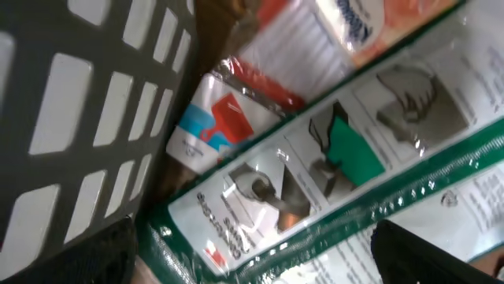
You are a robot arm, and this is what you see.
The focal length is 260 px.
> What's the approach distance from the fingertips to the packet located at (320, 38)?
10.4 cm in the pointing direction.
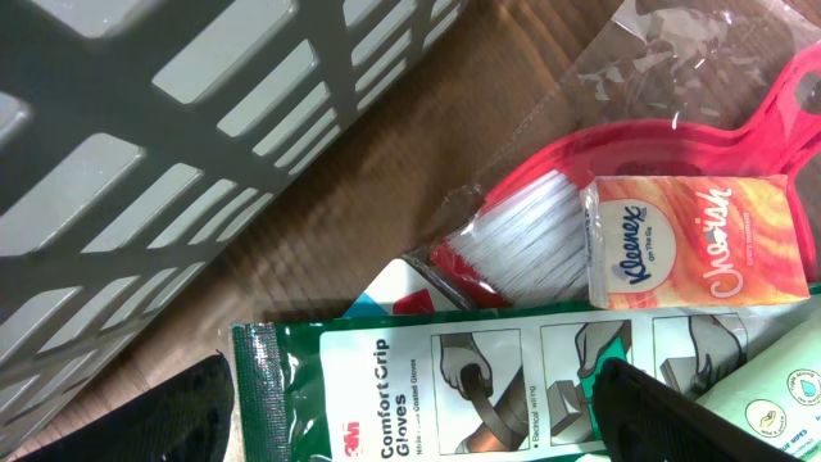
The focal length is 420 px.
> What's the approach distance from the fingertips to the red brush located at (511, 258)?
10.5 cm in the pointing direction.
